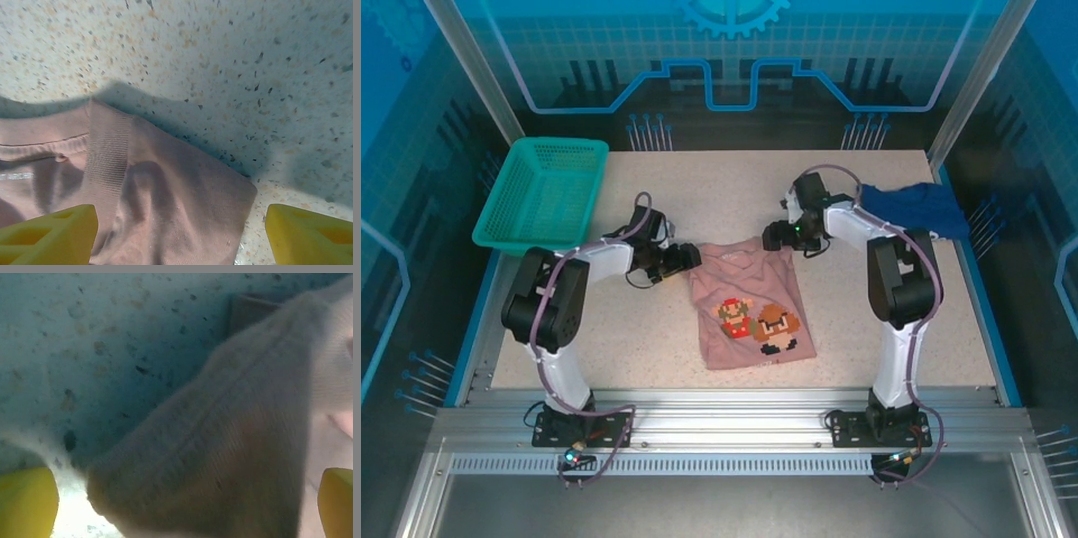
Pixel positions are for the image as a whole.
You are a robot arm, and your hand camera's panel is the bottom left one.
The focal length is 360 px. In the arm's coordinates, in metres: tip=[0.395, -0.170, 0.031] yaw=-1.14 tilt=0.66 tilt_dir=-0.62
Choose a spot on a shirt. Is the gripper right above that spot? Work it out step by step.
Shirt: pixel (254, 410)
Where the gripper would land: (185, 486)
Error right in the image ≈ 0.008 m
Error up in the image ≈ 0.023 m
Image right, in the arm's axes = (cos(yaw), sin(yaw)) = (cos(-1.14), sin(-1.14)) = (0.418, -0.909)
Image up, in the arm's axes = (-sin(yaw), cos(yaw)) = (0.909, 0.418)
Move = error right · image right + error up · image up = 0.008 · (0.418, -0.909) + 0.023 · (0.909, 0.418) = (0.024, 0.002) m
New position = tip + move = (0.395, -0.170) + (0.024, 0.002) = (0.419, -0.168) m
Distance to move = √(0.024² + 0.002²) = 0.024 m
Lined up (within 0.02 m)? 0.024 ≥ 0.02, so no
